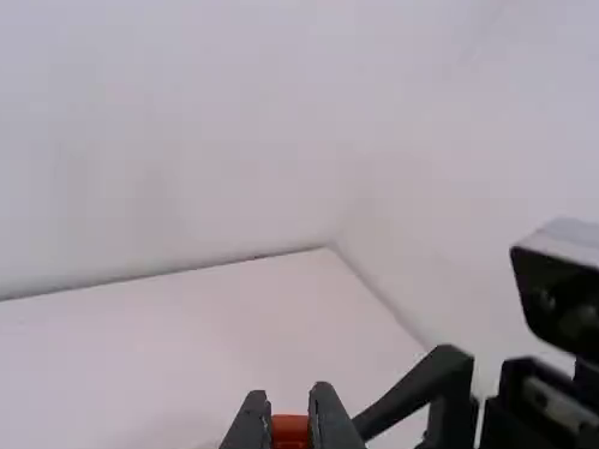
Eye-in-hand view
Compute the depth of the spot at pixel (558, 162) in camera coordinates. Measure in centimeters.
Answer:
81.0 cm.
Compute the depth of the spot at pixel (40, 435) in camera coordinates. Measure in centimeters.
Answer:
42.8 cm.
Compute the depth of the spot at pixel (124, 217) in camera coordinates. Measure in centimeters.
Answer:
58.3 cm.
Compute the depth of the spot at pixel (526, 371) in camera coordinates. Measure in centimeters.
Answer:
19.7 cm.
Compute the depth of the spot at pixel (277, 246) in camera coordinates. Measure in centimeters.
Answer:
92.1 cm.
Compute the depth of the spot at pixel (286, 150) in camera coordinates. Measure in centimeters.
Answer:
71.8 cm.
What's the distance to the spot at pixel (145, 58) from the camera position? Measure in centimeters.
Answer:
45.2 cm.
